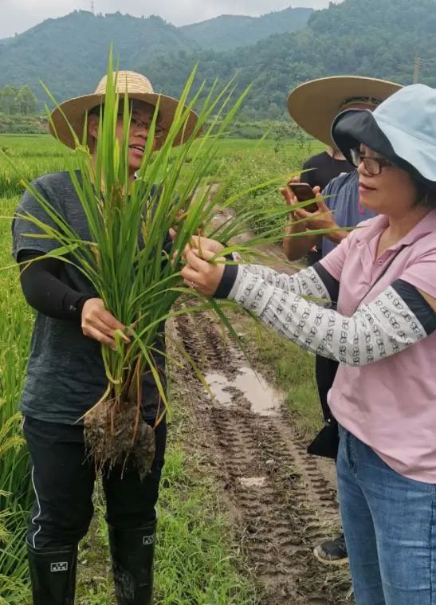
Depth comparison of the straw hat @ x=97, y=98 and the man wearing straw hat @ x=330, y=215: the farther is the man wearing straw hat.
The dark trousers @ x=77, y=486 sits 2.29 meters from the camera.
Between point x=72, y=348 and the patterned white sleeve @ x=328, y=324, the object deeper in the scene is point x=72, y=348.
The black eyeglasses @ x=144, y=125 is at a depth of 2.39 meters.
